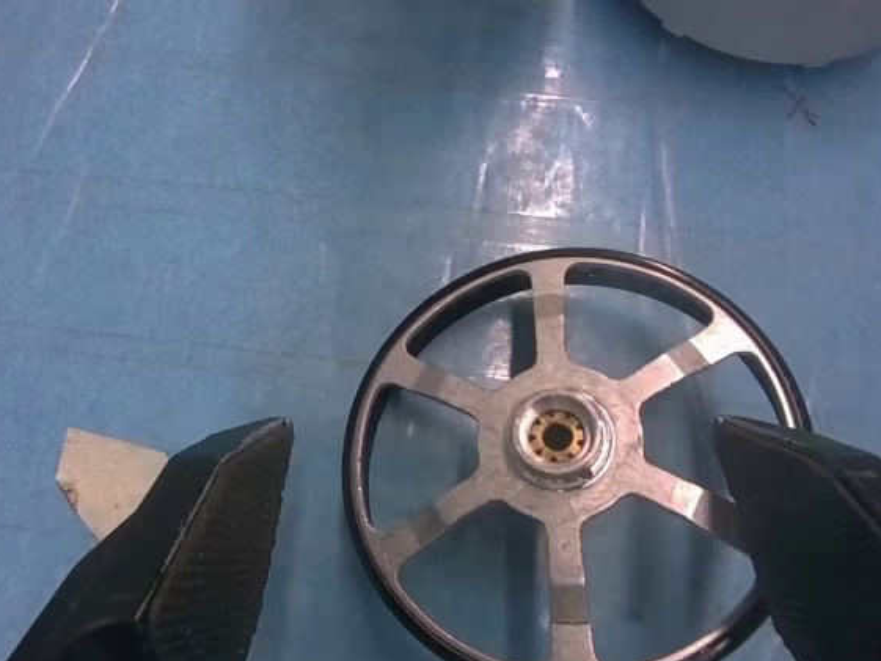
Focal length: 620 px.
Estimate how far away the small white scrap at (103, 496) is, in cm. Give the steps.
Actual size ≈ 2.2 cm
Edge pixels: (93, 534), (118, 440)
Apparent size = √((118 − 93)² + (534 − 440)²) = 97 px
Distance from the camera = focal length × actual size / apparent size = 620 × 2.2 / 97 = 14.1 cm
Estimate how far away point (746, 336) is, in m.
0.11
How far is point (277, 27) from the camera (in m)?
0.17
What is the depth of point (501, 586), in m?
0.12
